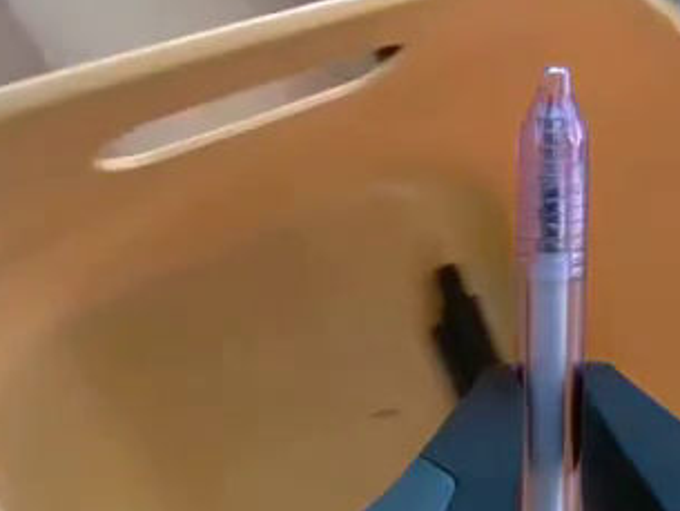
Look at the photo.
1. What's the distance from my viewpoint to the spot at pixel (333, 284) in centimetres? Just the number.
17.1
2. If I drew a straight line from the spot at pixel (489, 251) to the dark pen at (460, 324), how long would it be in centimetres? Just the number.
2.0
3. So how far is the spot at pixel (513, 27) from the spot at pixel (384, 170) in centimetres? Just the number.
5.4
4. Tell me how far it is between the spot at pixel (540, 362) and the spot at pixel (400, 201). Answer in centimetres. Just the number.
7.9
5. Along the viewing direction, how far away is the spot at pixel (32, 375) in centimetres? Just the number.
14.6
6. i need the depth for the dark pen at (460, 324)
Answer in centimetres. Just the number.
17.5
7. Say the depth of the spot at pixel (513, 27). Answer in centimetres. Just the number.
12.1
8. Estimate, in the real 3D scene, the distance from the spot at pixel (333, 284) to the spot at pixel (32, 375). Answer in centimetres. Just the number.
6.2
